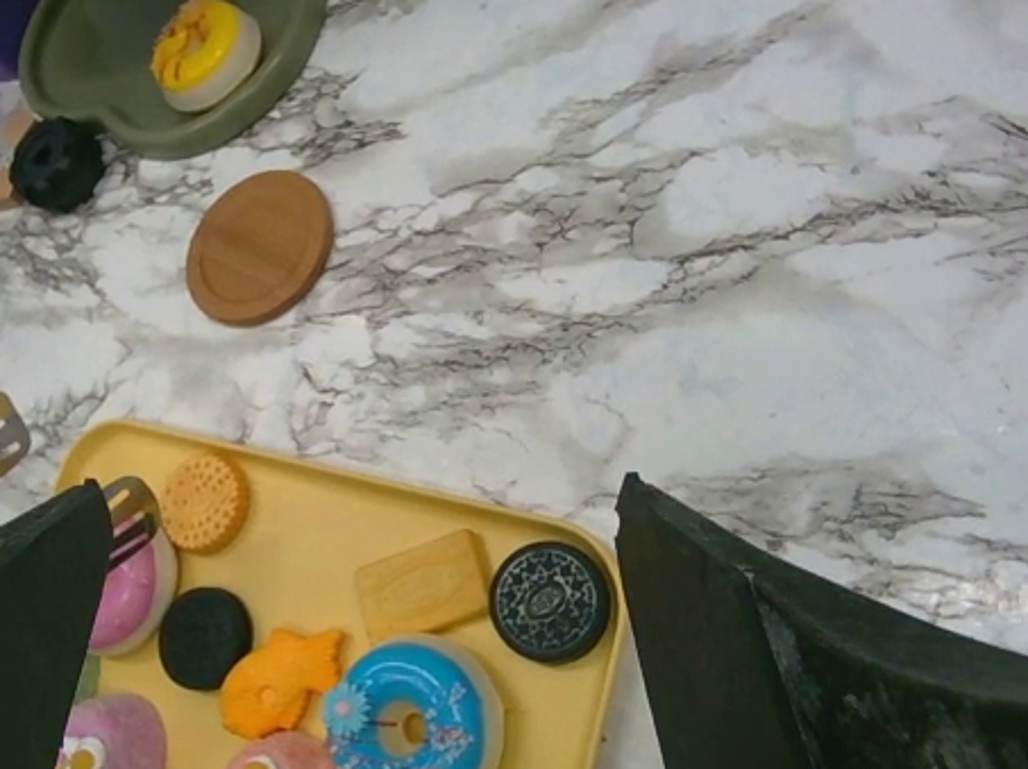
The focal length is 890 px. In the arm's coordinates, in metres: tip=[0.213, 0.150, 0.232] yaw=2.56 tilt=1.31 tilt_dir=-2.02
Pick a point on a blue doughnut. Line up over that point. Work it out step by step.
Blue doughnut: pixel (432, 679)
Spot straight below the gripper: (639, 650)
Offset right in the image ≈ -0.070 m
Offset up in the image ≈ -0.010 m
Image right, in the arm's axes = (cos(yaw), sin(yaw)) = (cos(2.56), sin(2.56)) = (-0.836, 0.549)
Image up, in the arm's axes = (-sin(yaw), cos(yaw)) = (-0.549, -0.836)
Move = offset right * image right + offset up * image up = -0.070 * (-0.836, 0.549) + (-0.010) * (-0.549, -0.836) = (0.064, -0.030) m
Target = tip + move = (0.213, 0.150) + (0.064, -0.030) = (0.277, 0.120) m
Distance to move = sqrt(0.064^2 + (-0.030)^2) = 0.071 m
Lined up already (within 0.02 m)? 0.071 >= 0.02, so no
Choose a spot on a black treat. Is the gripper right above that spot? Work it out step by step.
Black treat: pixel (550, 590)
Spot straight below the gripper: (639, 650)
Offset right in the image ≈ -0.027 m
Offset up in the image ≈ 0.022 m
Image right, in the arm's axes = (cos(yaw), sin(yaw)) = (cos(2.56), sin(2.56)) = (-0.836, 0.549)
Image up, in the arm's axes = (-sin(yaw), cos(yaw)) = (-0.549, -0.836)
Move = offset right * image right + offset up * image up = -0.027 * (-0.836, 0.549) + 0.022 * (-0.549, -0.836) = (0.010, -0.033) m
Target = tip + move = (0.213, 0.150) + (0.010, -0.033) = (0.223, 0.117) m
Distance to move = sqrt(0.010^2 + (-0.033)^2) = 0.034 m
Lined up (within 0.02 m)? 0.034 >= 0.02, so no
